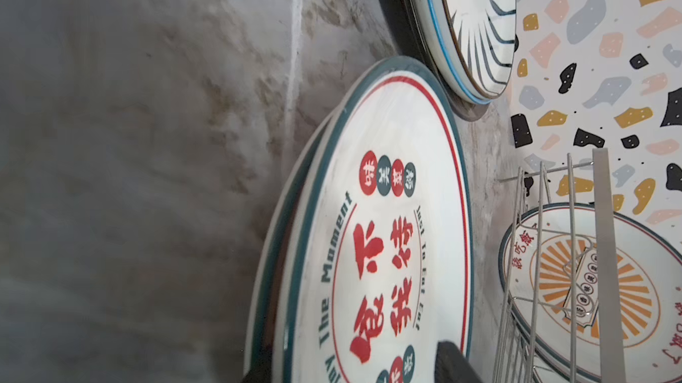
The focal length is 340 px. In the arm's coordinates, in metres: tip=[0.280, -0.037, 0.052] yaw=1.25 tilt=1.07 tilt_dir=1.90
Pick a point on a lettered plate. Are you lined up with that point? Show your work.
Lettered plate: at (376, 296)
Spot straight below the gripper: (247, 334)
Gap right in the picture ≈ 0.061 m
Gap up in the picture ≈ 0.002 m
Picture right, in the arm's axes = (cos(yaw), sin(yaw)) = (cos(1.25), sin(1.25)) = (0.315, 0.949)
Picture up, in the arm's axes = (-sin(yaw), cos(yaw)) = (-0.949, 0.315)
Move = gap right × picture right + gap up × picture up = 0.061 × (0.315, 0.949) + 0.002 × (-0.949, 0.315) = (0.017, 0.059) m
Target = tip + move = (0.280, -0.037) + (0.017, 0.059) = (0.297, 0.022) m
Distance to move = √(0.017² + 0.059²) = 0.061 m
Lined up (within 0.02 m)? 0.061 ≥ 0.02, so no
